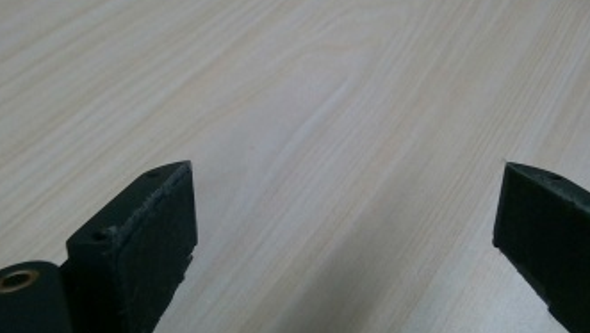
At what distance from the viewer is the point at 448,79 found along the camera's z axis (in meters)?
0.19

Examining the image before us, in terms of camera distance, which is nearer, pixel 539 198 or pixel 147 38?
pixel 539 198

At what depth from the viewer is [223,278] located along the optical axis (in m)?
0.15

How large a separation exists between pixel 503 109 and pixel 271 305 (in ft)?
0.47

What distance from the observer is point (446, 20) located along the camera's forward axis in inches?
8.41

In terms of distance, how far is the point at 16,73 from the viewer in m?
0.19

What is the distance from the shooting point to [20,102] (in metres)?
0.19

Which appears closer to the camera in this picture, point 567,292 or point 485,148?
point 567,292

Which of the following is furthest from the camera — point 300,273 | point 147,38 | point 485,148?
point 147,38

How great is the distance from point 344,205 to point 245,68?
8.8 centimetres

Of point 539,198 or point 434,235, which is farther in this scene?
point 434,235

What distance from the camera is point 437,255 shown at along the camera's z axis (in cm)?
15.3

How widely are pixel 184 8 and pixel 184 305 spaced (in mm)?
159

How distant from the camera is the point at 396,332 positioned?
141 mm

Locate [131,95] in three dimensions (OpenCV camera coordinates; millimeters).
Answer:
(-79, -34, 189)

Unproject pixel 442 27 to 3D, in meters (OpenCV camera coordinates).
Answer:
(0.083, -0.078, 0.211)

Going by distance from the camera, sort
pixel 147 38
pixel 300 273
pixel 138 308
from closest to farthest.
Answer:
pixel 138 308, pixel 300 273, pixel 147 38

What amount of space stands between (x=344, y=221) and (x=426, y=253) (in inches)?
1.38

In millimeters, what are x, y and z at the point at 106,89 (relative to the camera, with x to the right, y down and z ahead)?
(-91, -37, 190)

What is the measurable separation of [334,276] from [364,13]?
148 millimetres

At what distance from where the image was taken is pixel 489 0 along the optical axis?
0.727ft

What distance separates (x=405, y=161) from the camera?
6.80 inches

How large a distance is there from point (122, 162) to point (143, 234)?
110 millimetres
